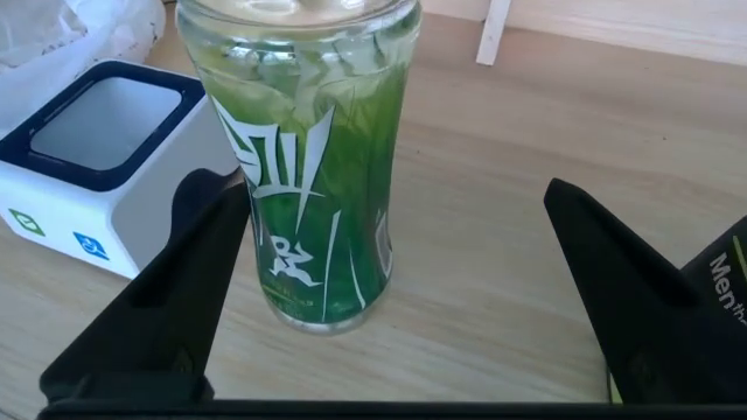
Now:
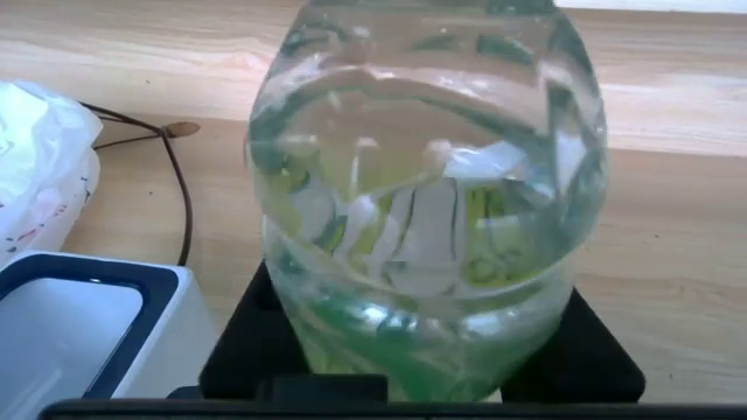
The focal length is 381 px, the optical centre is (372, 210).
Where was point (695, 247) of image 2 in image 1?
[699, 152]
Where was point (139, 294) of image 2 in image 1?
[179, 95]
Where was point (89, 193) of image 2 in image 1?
[156, 36]
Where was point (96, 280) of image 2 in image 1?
[152, 83]
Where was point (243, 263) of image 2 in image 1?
hidden
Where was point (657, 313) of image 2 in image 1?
[624, 197]
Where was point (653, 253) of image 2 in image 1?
[651, 151]
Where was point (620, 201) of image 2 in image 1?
[644, 102]
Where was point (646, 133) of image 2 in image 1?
[713, 36]
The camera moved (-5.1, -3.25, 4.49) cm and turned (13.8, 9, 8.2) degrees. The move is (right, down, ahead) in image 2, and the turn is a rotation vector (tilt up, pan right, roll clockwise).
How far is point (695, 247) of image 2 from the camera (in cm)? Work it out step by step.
Same point in image 1: (699, 152)
Lens distortion: small
Corrected for the turn = (699, 152) rotated by (-13.8, -9, -8.2) degrees = (598, 209)
Parallax in x = 598 − 695 = -97 px
Pixels from centre = 598 − 372 = 226 px
Depth = (focal length × move right − pixels from centre × move ahead) / parallax = (381 × (-5.1) − 226 × 4.49) / (-97) = (-1943.1 − 1014.74) / (-97) = -2957.84 / (-97) = 30.5 cm
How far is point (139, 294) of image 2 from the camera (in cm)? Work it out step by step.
Same point in image 1: (179, 95)
Lens distortion: small
Corrected for the turn = (179, 95) rotated by (-13.8, -9, -8.2) degrees = (96, 218)
Parallax in y = 218 − 294 = -76 px
Pixels from centre = 218 − 210 = 8 px
Depth = (focal length × move down − pixels from centre × move ahead) / parallax = (381 × (-3.25) − 8 × 4.49) / (-76) = (-1238.25 − 35.92) / (-76) = -1274.17 / (-76) = 16.8 cm
